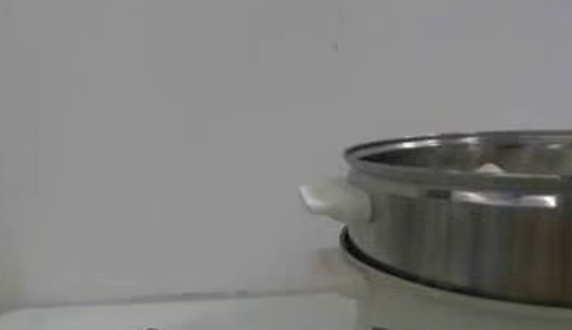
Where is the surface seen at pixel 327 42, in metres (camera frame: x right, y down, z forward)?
(0.048, -0.148, 0.674)

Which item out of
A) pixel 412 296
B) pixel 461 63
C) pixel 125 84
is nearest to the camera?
pixel 412 296

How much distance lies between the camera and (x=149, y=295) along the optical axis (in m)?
0.686

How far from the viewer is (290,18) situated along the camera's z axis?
0.664 m

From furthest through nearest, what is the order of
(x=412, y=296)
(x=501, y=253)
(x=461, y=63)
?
(x=461, y=63) → (x=412, y=296) → (x=501, y=253)

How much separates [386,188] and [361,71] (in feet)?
1.172

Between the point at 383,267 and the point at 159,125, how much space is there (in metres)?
0.397

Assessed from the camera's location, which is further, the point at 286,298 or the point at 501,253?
the point at 286,298

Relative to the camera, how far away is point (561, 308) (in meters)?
0.290

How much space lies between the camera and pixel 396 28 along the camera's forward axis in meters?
0.682

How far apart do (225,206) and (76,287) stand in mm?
227

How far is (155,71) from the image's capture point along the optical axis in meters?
0.653

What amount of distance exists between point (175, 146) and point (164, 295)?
199 mm

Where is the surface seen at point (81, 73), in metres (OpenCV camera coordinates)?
(-0.251, -0.111, 0.642)

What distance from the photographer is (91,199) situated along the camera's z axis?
0.662 m

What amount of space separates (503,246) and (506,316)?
40 mm

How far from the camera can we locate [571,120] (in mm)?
726

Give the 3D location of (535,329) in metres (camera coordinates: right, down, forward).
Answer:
(0.137, 0.091, 0.298)

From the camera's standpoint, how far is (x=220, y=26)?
0.655 m

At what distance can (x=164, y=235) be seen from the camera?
2.228ft

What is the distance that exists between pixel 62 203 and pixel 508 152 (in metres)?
0.518

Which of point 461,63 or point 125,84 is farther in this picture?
point 461,63

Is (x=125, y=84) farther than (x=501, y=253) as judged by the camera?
Yes
